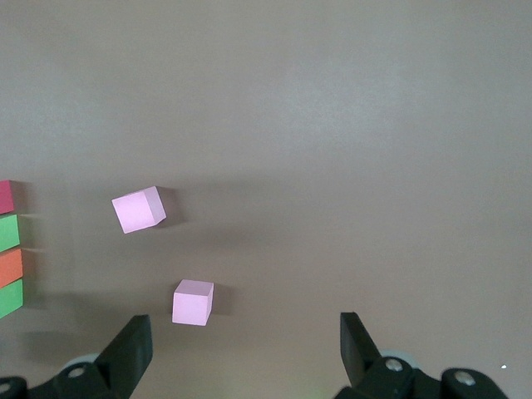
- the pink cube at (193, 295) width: 7cm.
